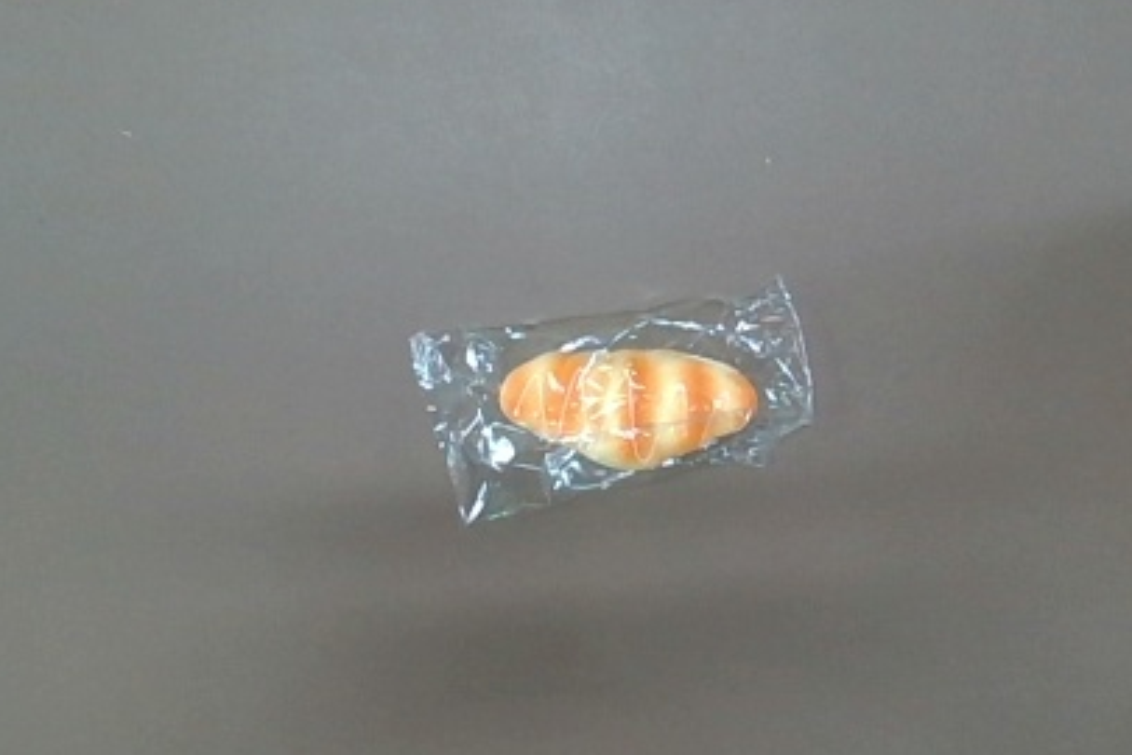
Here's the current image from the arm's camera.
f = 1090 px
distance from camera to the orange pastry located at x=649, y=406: 54.1 centimeters
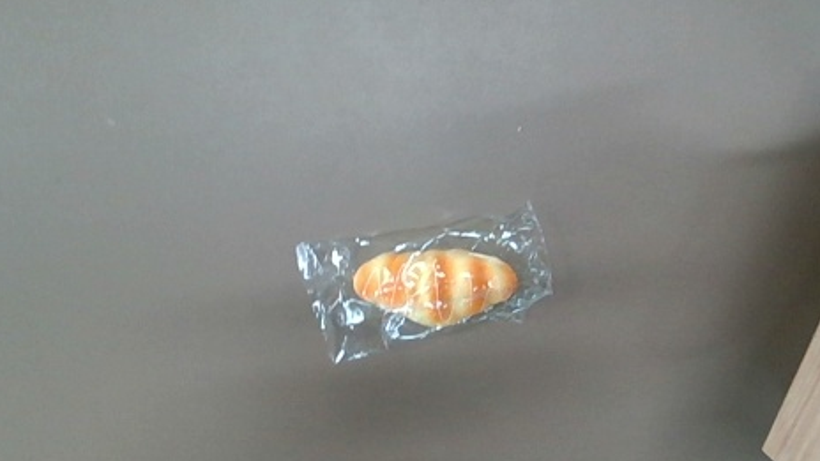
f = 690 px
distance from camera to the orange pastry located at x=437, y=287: 54.1 centimeters
